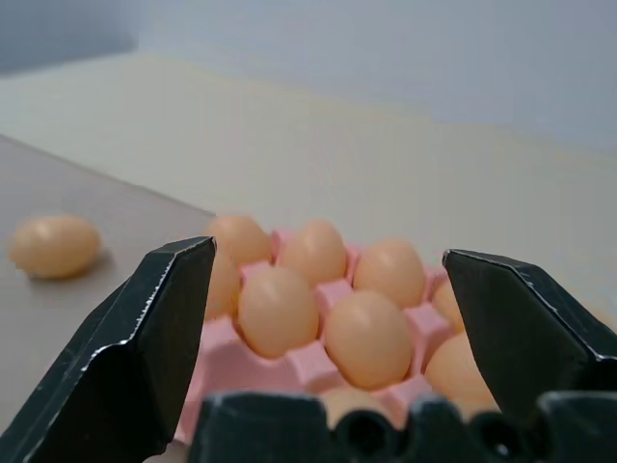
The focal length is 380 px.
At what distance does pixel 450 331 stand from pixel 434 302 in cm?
2.3

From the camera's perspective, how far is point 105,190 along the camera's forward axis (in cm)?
35.6

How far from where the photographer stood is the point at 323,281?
0.212 meters

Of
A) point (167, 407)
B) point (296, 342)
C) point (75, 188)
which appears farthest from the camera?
point (75, 188)

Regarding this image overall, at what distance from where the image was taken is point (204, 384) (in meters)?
0.165

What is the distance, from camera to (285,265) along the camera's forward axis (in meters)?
0.226

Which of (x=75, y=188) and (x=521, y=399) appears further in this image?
(x=75, y=188)

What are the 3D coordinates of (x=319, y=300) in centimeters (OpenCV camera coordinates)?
(0.8, 3.5, 19.4)

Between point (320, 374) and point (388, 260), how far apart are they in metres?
0.079

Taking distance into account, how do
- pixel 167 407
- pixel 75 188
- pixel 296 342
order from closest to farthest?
pixel 167 407, pixel 296 342, pixel 75 188

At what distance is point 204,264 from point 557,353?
0.239 feet

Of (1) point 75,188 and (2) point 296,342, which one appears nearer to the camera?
(2) point 296,342

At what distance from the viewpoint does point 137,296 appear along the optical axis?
6.3 cm

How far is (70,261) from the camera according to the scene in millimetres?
236

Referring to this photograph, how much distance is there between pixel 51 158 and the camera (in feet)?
1.326

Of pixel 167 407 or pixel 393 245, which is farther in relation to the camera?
pixel 393 245

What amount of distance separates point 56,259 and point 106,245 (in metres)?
0.052

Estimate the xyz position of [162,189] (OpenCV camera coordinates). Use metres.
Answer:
(-0.133, -0.039, 0.358)

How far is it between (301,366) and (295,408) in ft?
0.387

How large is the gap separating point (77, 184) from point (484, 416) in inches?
15.74

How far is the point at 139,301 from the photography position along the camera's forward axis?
63mm

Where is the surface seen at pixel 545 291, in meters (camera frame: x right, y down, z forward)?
(0.044, 0.011, 0.068)

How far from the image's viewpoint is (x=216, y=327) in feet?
0.595
